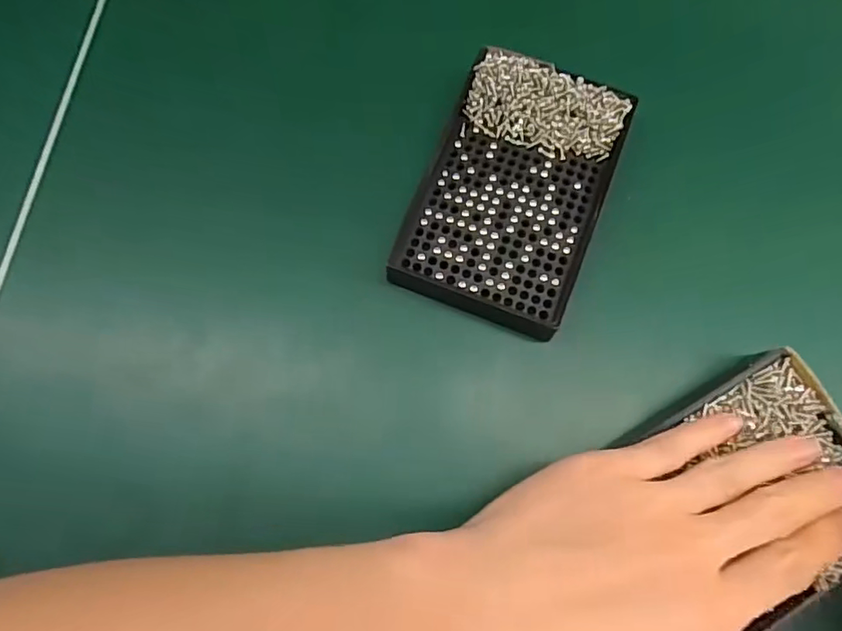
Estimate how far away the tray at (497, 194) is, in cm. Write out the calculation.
Edge pixels: (560, 69), (466, 311)
Physical span ≈ 13.1 cm
Apparent span = sqrt((560 - 466)^2 + (311 - 69)^2) = 260 px
Focal length ≈ 530 px
Distance = focal length * physical span / apparent span = 530 * 13.1 / 260 = 26.7 cm
